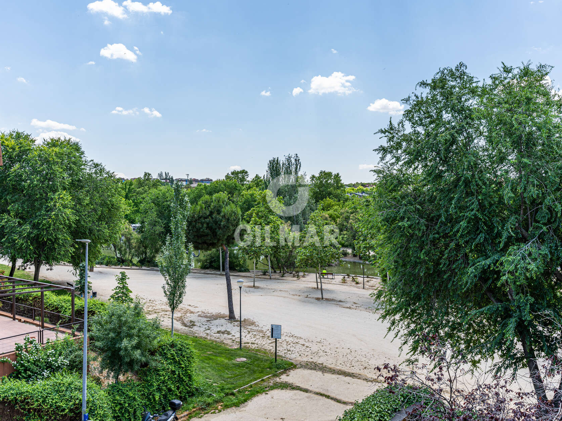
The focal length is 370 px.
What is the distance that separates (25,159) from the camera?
79.5 ft

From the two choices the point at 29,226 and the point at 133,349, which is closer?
the point at 133,349

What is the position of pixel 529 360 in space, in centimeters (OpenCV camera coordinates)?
(666, 401, 990)

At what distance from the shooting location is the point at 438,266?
11.5 metres

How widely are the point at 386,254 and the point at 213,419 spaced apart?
755 centimetres

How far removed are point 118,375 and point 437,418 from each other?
971 centimetres

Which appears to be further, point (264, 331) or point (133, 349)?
point (264, 331)

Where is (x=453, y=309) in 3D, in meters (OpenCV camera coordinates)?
(5.32, 3.05, 11.42)

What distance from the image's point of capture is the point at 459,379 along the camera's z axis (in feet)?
46.3

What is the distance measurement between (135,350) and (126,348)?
0.30 metres

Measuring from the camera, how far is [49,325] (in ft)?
50.6

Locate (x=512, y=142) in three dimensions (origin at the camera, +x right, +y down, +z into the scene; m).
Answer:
(6.06, -1.78, 9.69)

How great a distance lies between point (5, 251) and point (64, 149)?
7495 mm

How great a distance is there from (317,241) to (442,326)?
1836 cm

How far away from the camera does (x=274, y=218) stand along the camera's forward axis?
128ft

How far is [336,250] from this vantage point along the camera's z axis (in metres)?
30.0

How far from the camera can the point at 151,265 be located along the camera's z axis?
46658 millimetres

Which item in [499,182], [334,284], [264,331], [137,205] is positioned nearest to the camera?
[499,182]

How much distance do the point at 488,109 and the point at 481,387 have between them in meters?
7.16

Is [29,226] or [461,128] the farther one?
[29,226]

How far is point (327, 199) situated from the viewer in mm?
74960

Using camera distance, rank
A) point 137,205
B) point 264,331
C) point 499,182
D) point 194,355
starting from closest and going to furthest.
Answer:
point 499,182 < point 194,355 < point 264,331 < point 137,205

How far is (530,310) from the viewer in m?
9.82
